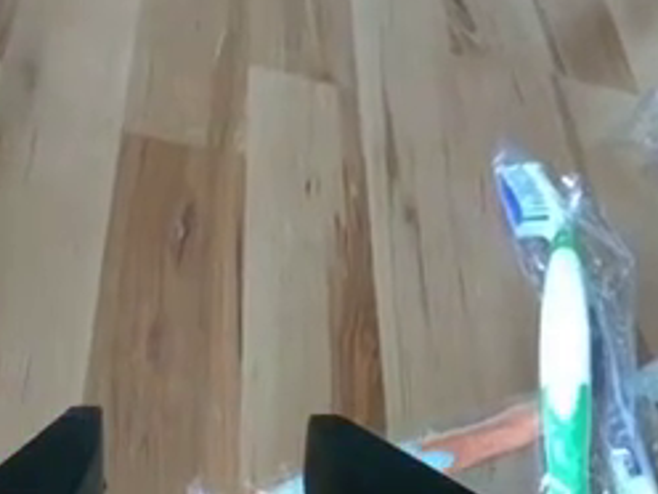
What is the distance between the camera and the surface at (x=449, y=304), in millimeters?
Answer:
The depth is 302 mm.
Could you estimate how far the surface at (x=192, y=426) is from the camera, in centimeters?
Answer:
Its depth is about 23.4 cm.
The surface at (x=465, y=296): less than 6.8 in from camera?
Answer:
no
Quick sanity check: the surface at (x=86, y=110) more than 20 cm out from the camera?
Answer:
yes
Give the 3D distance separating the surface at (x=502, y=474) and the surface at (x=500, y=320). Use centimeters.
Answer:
Estimated: 5.8 cm.
